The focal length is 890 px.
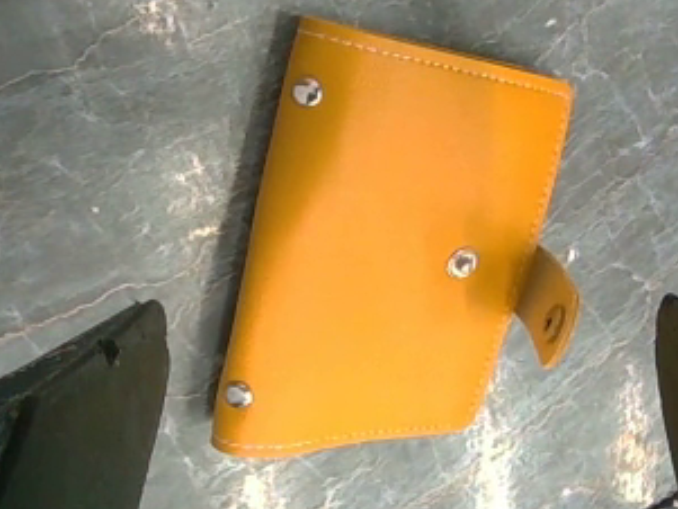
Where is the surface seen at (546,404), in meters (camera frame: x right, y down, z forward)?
(0.069, 0.049, 0.288)

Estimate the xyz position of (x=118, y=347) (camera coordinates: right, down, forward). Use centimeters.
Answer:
(-3.1, 1.3, 12.8)

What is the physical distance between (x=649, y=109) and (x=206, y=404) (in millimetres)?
157

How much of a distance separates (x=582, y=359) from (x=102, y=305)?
0.160 meters

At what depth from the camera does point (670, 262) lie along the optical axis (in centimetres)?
29.3

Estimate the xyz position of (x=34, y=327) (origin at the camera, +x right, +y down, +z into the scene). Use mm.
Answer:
(-65, 15, 197)

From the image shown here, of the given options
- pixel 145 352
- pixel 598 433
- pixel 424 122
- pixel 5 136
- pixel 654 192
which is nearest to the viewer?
pixel 145 352

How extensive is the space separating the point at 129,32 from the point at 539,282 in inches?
4.92

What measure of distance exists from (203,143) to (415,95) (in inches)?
1.94

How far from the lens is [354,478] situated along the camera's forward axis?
0.846 ft

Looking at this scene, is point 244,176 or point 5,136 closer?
point 5,136

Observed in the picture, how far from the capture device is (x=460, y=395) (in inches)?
9.82

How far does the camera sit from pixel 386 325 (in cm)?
22.6

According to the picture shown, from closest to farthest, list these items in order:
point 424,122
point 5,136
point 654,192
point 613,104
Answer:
point 5,136 → point 424,122 → point 613,104 → point 654,192

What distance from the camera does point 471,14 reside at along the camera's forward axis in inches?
8.71

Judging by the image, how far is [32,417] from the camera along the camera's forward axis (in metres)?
0.101

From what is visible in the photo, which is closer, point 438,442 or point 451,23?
point 451,23

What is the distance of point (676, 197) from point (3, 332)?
20.6 centimetres

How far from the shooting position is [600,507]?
12.70 inches

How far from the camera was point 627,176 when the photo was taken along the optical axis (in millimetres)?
269

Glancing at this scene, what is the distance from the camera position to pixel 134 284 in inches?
8.05

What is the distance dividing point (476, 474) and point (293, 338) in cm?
10.1

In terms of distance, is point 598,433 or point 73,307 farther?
point 598,433
